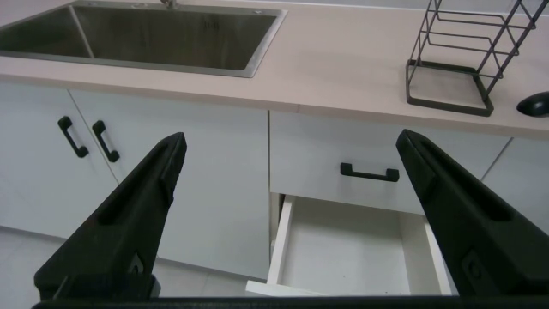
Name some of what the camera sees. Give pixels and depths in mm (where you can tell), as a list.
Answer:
- steel sink (146, 39): 868 mm
- white drawer (352, 249): 693 mm
- dark wire utensil rack (458, 52)

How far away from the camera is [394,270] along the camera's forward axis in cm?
65.5

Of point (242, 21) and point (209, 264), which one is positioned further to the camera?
point (209, 264)

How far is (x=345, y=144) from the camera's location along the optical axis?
0.483m

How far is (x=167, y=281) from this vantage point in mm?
947

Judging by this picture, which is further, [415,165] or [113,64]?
[113,64]

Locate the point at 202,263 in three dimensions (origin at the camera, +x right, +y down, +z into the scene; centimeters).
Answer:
(-21.7, 32.1, 87.5)

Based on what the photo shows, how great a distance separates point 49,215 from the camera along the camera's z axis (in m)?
0.867

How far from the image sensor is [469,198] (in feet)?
0.294

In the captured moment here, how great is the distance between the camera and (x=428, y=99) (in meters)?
0.437

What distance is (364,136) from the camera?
46.4cm

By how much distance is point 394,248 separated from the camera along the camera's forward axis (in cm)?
69.3

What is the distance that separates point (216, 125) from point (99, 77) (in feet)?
0.726

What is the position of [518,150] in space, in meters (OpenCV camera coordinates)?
(0.381, -0.015, 0.429)

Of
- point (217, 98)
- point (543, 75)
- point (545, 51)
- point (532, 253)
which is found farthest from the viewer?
point (545, 51)

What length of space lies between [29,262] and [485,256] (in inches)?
53.91

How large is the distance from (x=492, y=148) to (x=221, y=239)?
2.057 feet

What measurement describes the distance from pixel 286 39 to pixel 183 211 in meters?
0.484
